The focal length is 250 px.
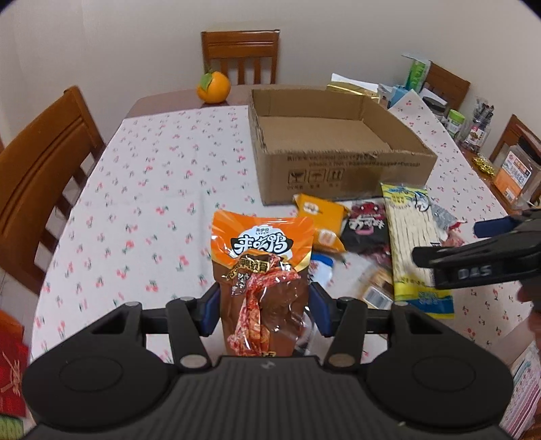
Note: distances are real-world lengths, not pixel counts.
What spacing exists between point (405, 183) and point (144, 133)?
0.479 m

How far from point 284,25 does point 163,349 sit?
1.399 metres

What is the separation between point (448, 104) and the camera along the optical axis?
1.067 m

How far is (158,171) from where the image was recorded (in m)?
0.354

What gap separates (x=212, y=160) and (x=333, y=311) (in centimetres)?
32.6

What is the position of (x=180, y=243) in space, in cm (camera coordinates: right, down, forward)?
(-9.8, 1.8, 26.9)

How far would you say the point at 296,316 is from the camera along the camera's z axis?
0.459 feet

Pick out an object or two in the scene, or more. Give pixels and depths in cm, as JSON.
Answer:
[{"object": "orange fruit", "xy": [214, 87], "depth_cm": 49.7}, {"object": "orange duck-snack pouch", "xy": [262, 250], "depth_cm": 16.4}]

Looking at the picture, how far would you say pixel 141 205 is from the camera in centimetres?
30.4

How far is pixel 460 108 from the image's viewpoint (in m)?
1.020

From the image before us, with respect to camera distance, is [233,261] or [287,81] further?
[287,81]

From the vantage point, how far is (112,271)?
23.8cm

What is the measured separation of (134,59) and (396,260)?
4.642ft

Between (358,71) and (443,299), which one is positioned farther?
(358,71)

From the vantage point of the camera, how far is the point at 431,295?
19.5 centimetres

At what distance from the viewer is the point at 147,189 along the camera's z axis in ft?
1.071

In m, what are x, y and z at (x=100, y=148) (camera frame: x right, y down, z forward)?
(-0.377, -0.178, 0.457)

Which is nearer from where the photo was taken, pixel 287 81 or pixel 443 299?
pixel 443 299
